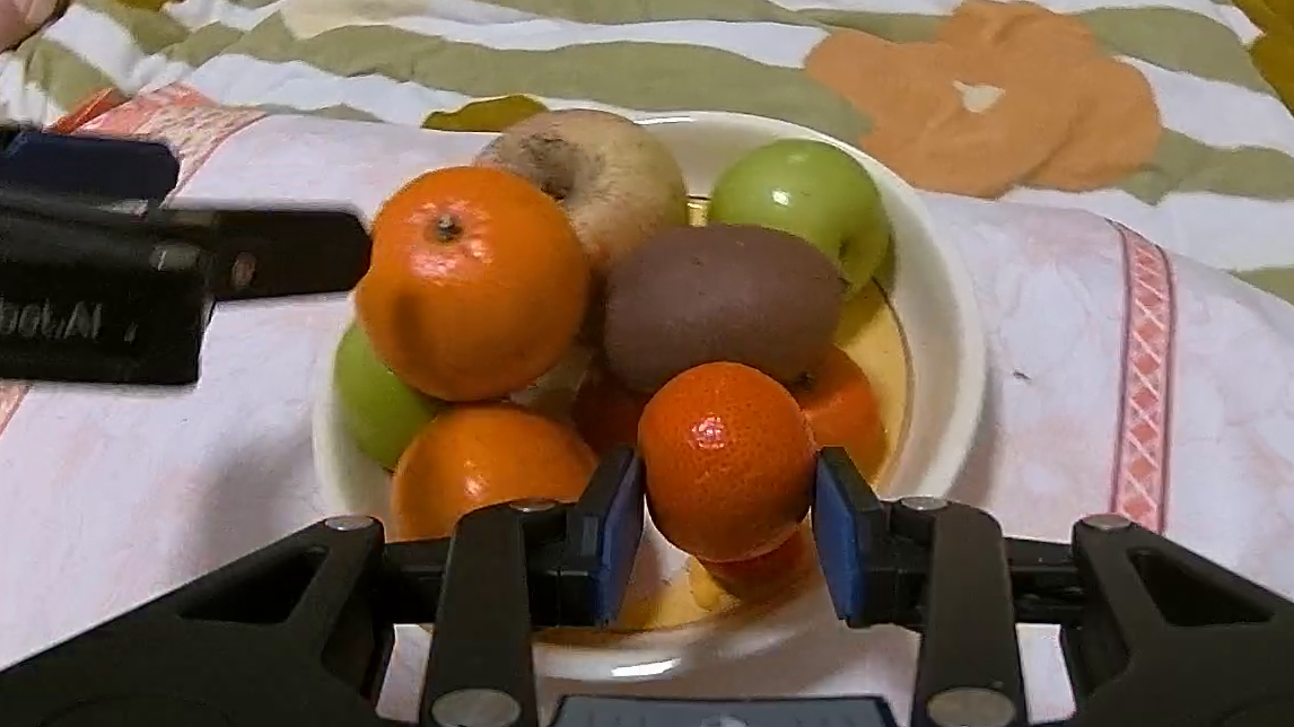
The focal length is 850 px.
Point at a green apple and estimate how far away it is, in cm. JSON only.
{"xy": [805, 186], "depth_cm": 24.3}
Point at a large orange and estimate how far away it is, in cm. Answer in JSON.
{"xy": [472, 294], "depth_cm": 18.7}
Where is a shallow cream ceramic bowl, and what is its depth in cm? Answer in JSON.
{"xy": [924, 283], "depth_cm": 24.9}
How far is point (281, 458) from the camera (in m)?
0.267
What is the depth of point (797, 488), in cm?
13.6
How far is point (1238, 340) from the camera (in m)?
0.238
